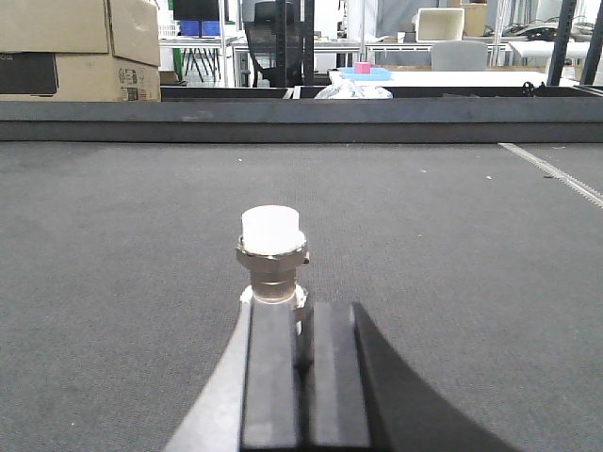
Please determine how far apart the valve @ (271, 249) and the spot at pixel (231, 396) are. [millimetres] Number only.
221
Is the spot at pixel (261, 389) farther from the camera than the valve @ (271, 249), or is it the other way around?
valve @ (271, 249)
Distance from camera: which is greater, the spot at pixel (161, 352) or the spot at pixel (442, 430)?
spot at pixel (161, 352)
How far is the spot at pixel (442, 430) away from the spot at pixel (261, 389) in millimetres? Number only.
30
